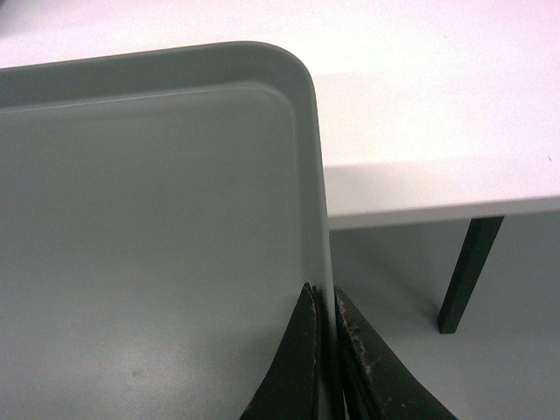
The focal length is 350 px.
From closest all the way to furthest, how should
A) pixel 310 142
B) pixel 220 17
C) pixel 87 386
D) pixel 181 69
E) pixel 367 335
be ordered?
1. pixel 367 335
2. pixel 87 386
3. pixel 310 142
4. pixel 181 69
5. pixel 220 17

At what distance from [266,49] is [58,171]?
101 mm

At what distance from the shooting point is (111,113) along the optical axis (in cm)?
16.0

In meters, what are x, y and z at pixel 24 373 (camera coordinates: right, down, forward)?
(-0.078, 0.047, 0.104)

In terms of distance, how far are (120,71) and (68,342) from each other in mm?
117

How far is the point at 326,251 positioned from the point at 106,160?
0.103 m

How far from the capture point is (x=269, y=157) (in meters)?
0.139

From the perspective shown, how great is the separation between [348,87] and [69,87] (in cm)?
20.3

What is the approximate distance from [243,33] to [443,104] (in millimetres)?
206

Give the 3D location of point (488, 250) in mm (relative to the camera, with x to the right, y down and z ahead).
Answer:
(382, 64, 659)

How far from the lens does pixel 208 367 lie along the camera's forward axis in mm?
100

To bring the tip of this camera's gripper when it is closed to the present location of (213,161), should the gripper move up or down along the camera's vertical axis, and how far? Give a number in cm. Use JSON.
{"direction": "up", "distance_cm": 4.5}

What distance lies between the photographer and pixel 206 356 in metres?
0.101

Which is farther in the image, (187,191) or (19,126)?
(19,126)

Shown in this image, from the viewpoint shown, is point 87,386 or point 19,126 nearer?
point 87,386

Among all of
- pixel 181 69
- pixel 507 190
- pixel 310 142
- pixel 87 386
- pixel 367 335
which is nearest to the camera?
pixel 367 335

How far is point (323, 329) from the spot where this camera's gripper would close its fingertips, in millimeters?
13

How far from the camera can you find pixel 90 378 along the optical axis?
10.1 cm

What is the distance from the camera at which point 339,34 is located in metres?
0.330

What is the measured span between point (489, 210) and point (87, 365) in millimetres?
231

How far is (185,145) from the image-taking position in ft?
0.477

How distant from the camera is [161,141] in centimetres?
14.8

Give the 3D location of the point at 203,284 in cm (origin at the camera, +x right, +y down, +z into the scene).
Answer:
(-2.7, 2.2, 11.2)

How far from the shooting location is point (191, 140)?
0.147 m

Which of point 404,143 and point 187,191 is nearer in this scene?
point 187,191

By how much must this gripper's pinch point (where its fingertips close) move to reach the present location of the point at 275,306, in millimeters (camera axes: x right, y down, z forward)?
(-12, 5, 6)

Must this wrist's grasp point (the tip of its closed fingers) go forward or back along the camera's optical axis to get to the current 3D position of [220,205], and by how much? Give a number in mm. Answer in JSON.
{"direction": "forward", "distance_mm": 27}
